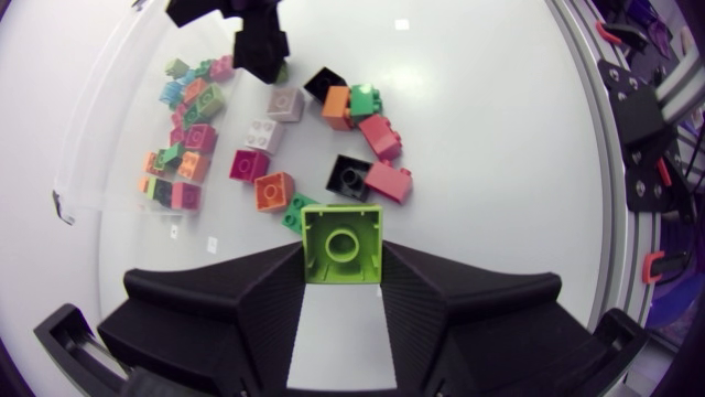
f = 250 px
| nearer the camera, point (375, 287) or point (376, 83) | Point (375, 287). |
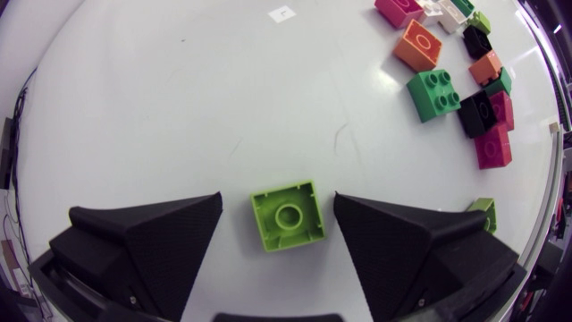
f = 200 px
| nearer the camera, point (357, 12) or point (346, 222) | Point (346, 222). |
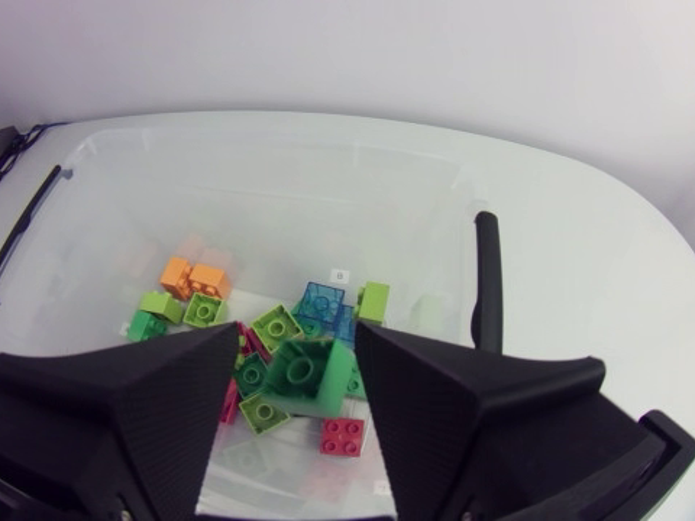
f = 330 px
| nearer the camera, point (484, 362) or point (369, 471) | Point (484, 362). |
